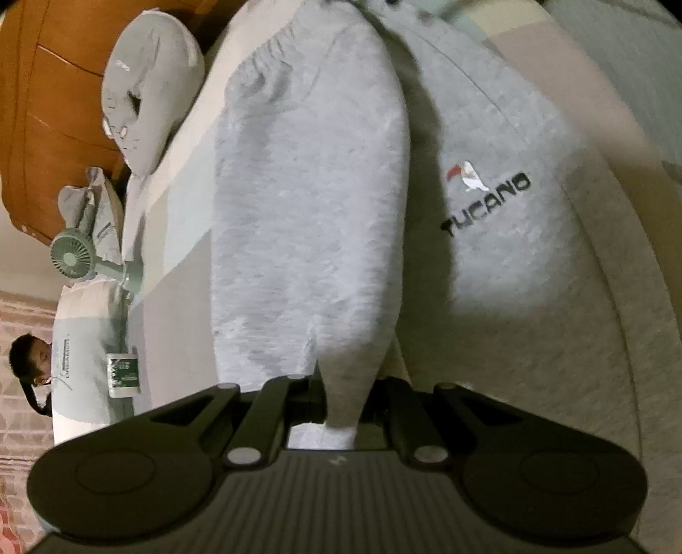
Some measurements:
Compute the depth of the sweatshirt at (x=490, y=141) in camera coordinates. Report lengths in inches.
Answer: About 4.7 inches from the camera.
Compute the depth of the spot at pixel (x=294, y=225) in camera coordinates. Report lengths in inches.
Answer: About 7.5 inches from the camera.
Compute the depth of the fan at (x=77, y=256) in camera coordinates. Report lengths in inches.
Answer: About 17.6 inches from the camera.
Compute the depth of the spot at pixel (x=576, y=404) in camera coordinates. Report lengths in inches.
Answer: About 3.5 inches from the camera.
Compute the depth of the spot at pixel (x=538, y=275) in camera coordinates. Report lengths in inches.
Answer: About 4.1 inches from the camera.
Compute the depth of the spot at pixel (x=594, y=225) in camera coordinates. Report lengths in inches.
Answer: About 3.5 inches from the camera.
